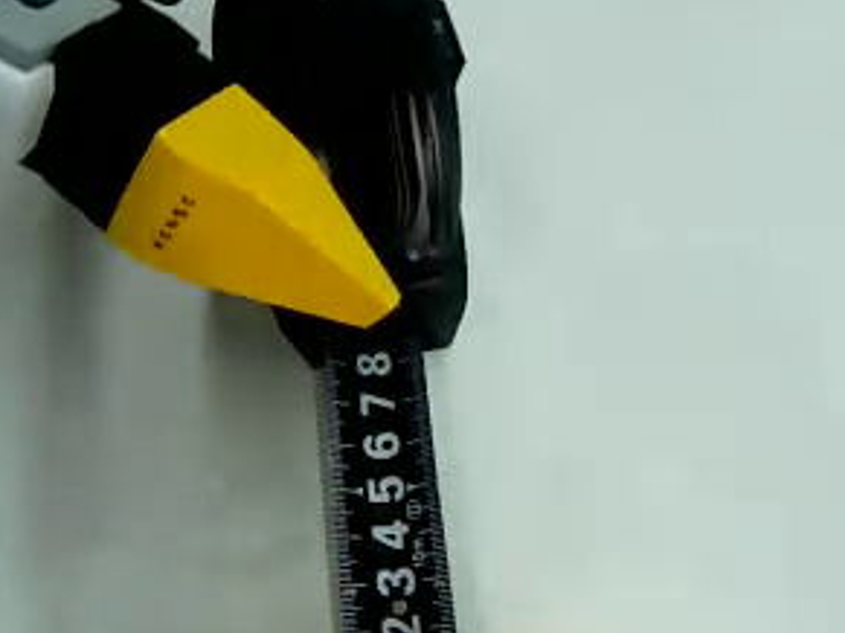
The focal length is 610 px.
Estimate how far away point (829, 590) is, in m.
0.124
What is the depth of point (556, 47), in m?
0.194
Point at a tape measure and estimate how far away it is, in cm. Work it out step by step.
Pixel: (387, 541)
Opposite edges: (328, 540), (441, 531)
Size in the image = √((441 − 328)² + (540 − 531)²) = 113 px
Physical size ≈ 2.3 cm
Depth = focal length × physical size ÷ size in the image = 610 × 2.3 ÷ 113 = 12.4 cm
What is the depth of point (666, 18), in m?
0.201
